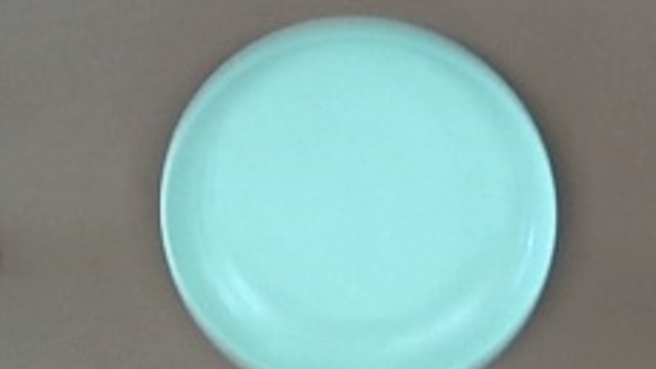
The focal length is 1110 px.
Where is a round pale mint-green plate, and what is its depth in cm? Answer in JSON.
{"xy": [359, 207], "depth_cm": 57.4}
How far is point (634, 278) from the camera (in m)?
0.58
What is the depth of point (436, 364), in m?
0.58
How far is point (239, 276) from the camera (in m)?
0.58
